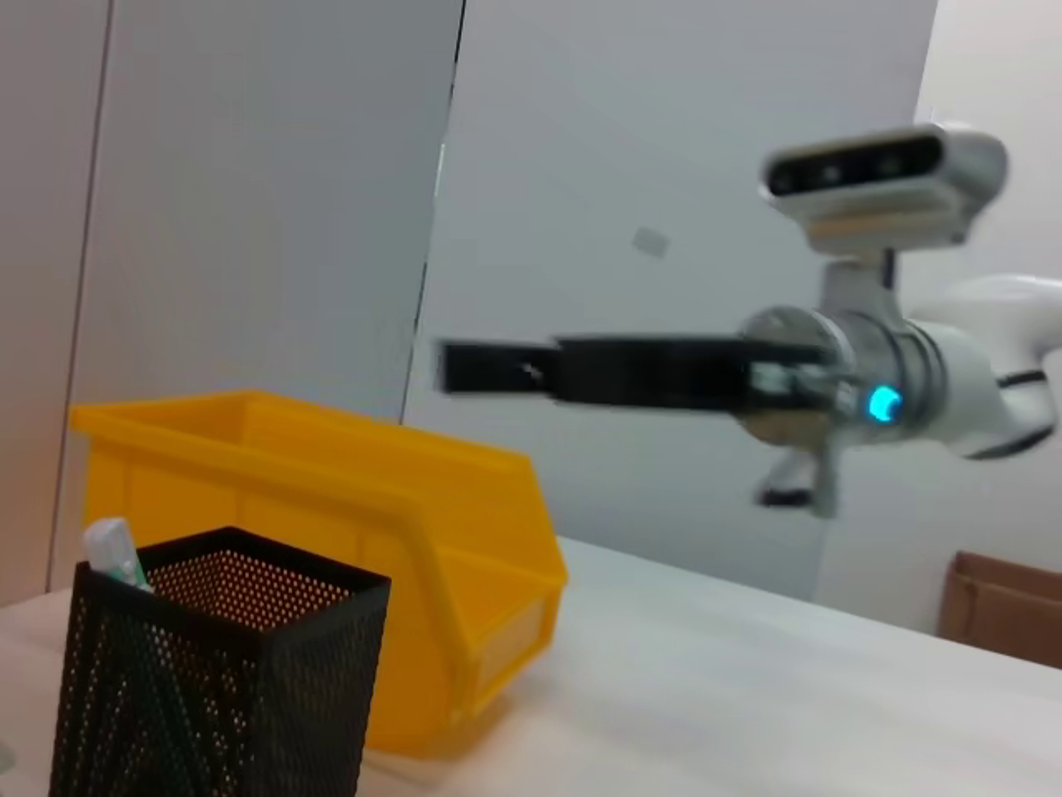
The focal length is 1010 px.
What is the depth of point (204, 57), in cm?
60.5
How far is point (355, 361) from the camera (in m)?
0.857
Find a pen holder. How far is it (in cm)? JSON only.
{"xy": [213, 683], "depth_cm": 29.0}
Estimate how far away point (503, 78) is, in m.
0.914
